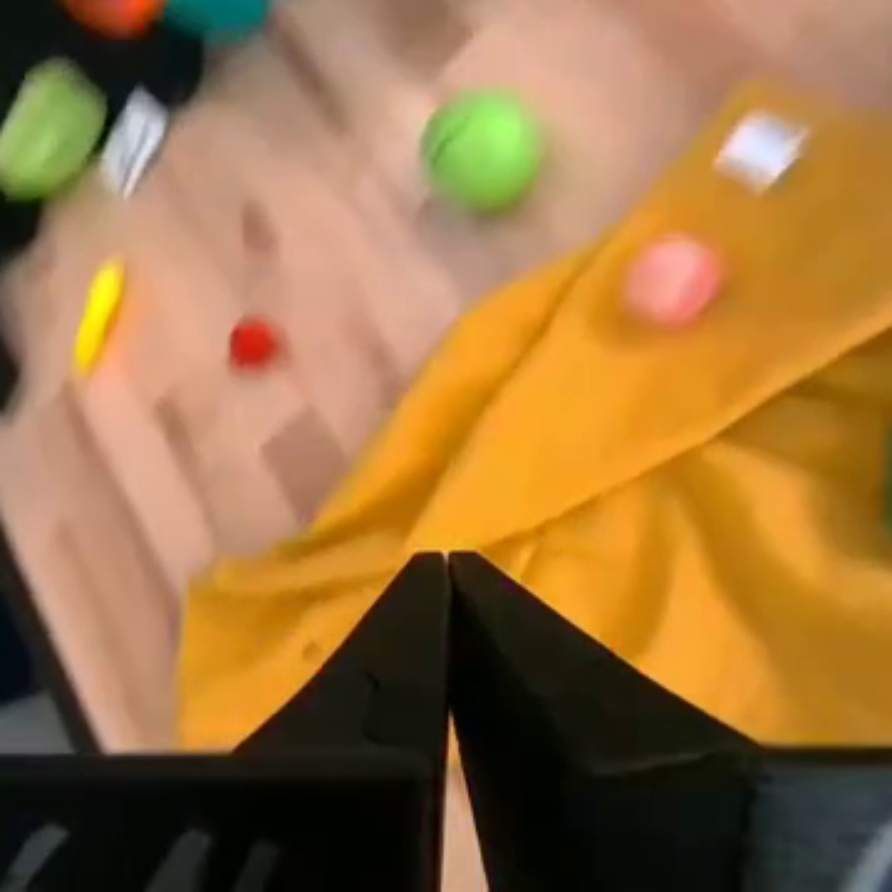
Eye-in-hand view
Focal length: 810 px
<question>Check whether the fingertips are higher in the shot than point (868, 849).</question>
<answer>yes</answer>
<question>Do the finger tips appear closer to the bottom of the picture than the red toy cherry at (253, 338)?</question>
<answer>yes</answer>
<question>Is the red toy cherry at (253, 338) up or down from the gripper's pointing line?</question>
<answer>down</answer>
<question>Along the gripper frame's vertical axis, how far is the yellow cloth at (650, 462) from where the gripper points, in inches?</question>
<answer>down by 2.5 inches</answer>
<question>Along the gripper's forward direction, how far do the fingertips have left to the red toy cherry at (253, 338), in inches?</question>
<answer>12.4 inches</answer>
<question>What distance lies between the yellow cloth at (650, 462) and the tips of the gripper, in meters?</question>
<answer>0.236 meters</answer>
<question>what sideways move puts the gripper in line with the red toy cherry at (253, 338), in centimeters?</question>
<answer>left by 7.5 centimeters</answer>
